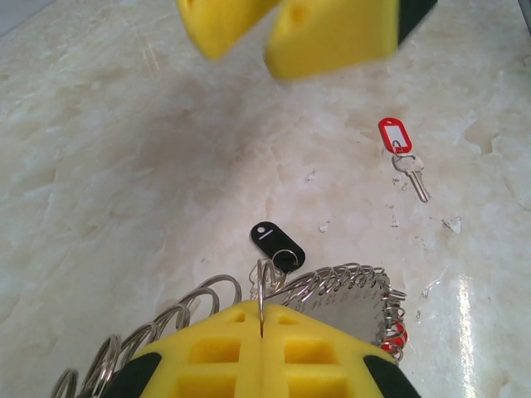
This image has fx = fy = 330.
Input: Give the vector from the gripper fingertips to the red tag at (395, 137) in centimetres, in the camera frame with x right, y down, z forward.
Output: 12.5, -9.4, 21.0
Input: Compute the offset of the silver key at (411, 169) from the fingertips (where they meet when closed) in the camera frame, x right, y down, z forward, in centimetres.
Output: 13.0, -6.2, 18.5
